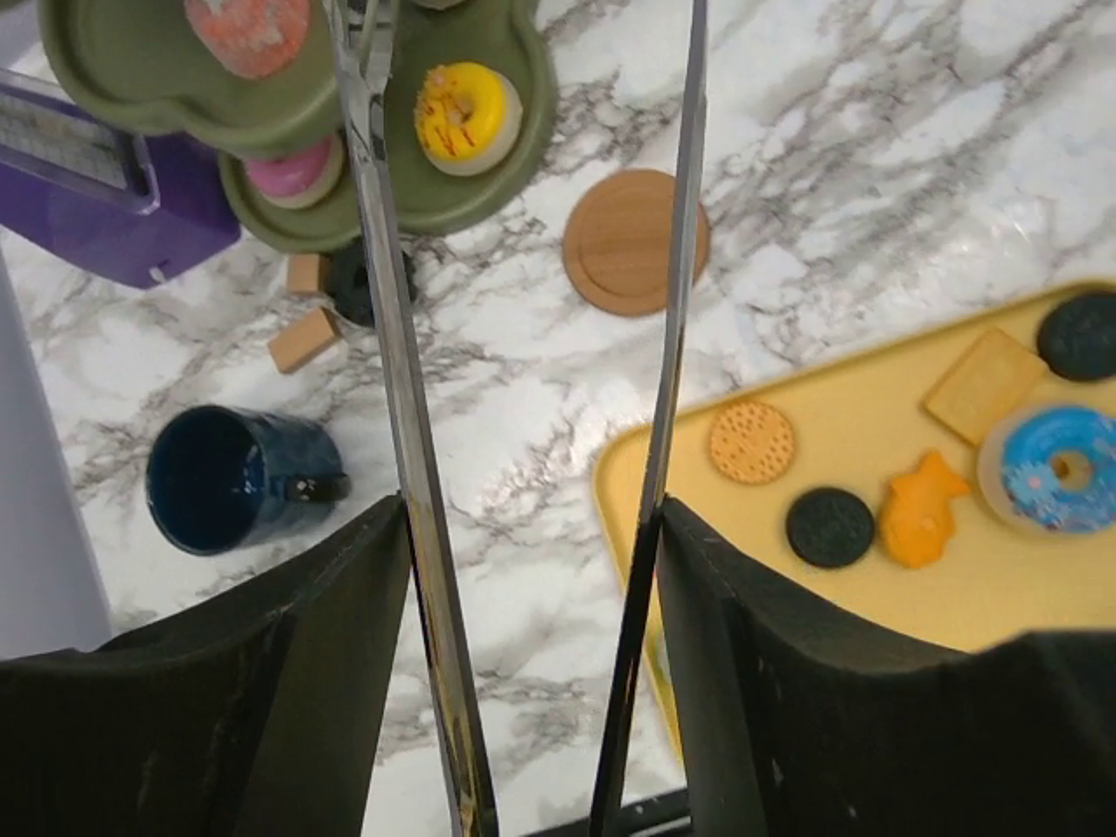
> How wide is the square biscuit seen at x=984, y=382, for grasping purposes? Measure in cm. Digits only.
3.8
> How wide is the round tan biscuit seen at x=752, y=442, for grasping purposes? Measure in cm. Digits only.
4.8
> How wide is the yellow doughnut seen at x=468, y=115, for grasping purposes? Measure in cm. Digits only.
6.8
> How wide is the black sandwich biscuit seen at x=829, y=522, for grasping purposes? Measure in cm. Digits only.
4.5
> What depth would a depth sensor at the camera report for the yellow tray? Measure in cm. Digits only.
39.7
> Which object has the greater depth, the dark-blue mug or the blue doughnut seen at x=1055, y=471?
dark-blue mug
